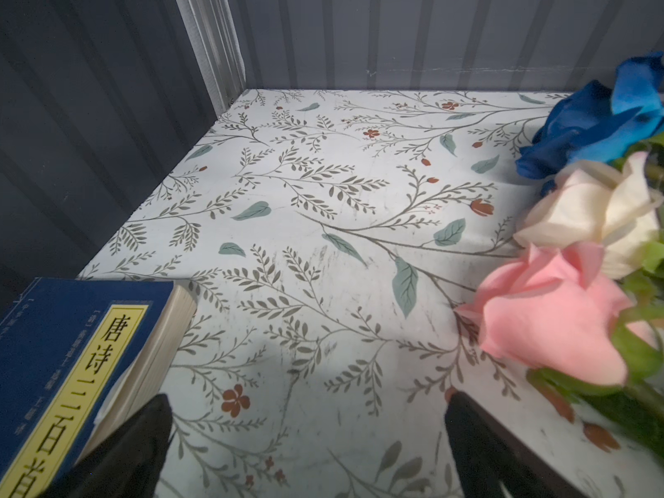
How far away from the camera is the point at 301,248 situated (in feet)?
0.655

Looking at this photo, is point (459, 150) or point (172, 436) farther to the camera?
point (459, 150)

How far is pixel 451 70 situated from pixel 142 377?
424 mm

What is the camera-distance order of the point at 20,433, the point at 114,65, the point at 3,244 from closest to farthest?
the point at 20,433 → the point at 3,244 → the point at 114,65

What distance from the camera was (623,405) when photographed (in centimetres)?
12.0

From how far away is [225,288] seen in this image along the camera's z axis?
0.598 ft

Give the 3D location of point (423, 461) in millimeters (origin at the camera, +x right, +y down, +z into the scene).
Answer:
(39, 86, 124)

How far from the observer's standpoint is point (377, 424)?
0.133m

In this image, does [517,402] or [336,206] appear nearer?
[517,402]

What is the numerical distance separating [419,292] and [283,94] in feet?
0.989

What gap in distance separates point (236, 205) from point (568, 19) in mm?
375

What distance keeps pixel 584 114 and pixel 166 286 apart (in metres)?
0.262

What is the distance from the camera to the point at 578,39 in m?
0.314

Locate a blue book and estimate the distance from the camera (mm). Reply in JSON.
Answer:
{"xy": [39, 366], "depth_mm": 139}

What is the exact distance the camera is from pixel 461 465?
0.090 meters

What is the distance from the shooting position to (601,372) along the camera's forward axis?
0.374 feet

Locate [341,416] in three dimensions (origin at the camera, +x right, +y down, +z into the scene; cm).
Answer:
(0.4, 7.5, 13.5)

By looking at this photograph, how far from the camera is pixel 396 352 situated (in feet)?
0.501
